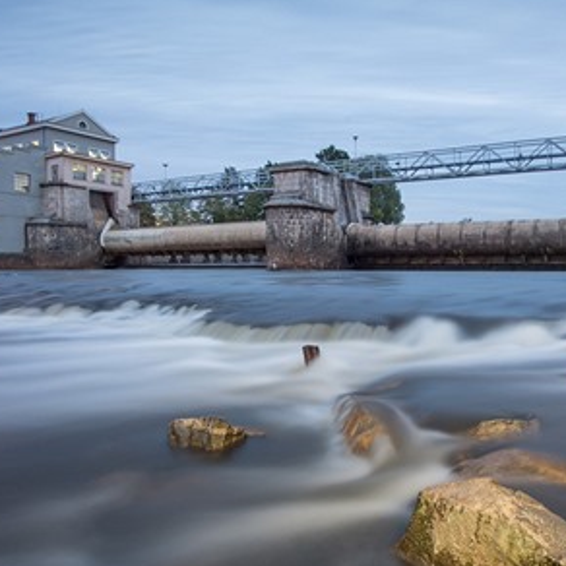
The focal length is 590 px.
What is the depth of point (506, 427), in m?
3.104
